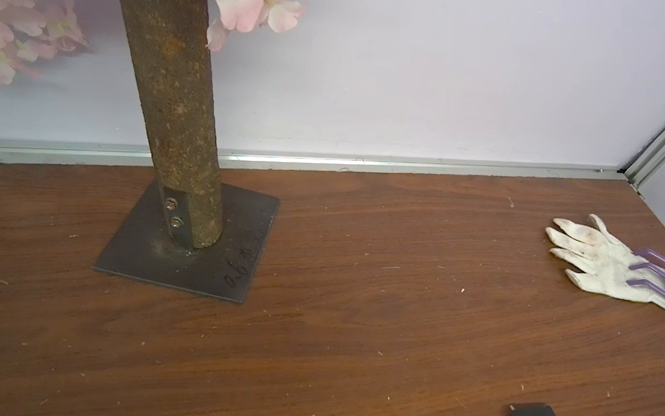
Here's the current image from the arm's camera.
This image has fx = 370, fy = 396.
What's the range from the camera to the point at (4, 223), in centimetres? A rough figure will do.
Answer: Estimated at 40 cm.
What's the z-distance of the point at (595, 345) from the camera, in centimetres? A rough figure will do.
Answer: Roughly 39 cm.
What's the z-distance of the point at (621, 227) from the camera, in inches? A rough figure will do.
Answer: Close to 21 in.
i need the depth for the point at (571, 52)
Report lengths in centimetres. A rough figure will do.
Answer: Roughly 48 cm from the viewpoint.
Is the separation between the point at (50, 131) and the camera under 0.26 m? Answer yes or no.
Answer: No.
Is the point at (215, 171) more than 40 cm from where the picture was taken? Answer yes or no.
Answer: No.
